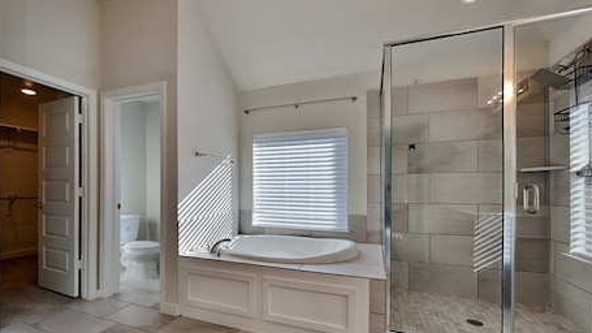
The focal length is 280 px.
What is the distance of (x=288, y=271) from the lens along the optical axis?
75.8 inches

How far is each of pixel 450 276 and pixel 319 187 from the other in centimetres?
148

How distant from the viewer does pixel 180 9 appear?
7.96 ft

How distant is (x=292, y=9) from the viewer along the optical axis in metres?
2.67

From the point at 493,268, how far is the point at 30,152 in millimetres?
5990

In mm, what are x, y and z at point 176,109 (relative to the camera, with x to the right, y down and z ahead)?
(-1007, -463, 2342)

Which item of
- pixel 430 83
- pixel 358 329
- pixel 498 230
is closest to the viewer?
pixel 358 329

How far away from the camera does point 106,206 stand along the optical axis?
2.53m

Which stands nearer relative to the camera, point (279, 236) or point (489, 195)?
point (489, 195)

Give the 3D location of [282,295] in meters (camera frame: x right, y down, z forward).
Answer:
(-0.10, 0.91, 1.92)

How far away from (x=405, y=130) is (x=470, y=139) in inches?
22.2

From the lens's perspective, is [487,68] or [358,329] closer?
[358,329]

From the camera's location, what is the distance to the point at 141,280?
3.04m

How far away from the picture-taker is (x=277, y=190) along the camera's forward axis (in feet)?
10.6

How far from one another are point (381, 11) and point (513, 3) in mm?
974

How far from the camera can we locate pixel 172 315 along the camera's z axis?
2.21 meters

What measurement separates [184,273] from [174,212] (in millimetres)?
510

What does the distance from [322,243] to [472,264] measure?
4.40ft

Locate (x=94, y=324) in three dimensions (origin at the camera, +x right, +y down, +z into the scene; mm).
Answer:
(-1545, 1211, 2012)

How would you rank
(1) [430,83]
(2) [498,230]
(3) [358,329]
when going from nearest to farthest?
(3) [358,329], (2) [498,230], (1) [430,83]

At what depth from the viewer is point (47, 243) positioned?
265 centimetres

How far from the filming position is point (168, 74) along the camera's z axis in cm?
239

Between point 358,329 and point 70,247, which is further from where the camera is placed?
point 70,247
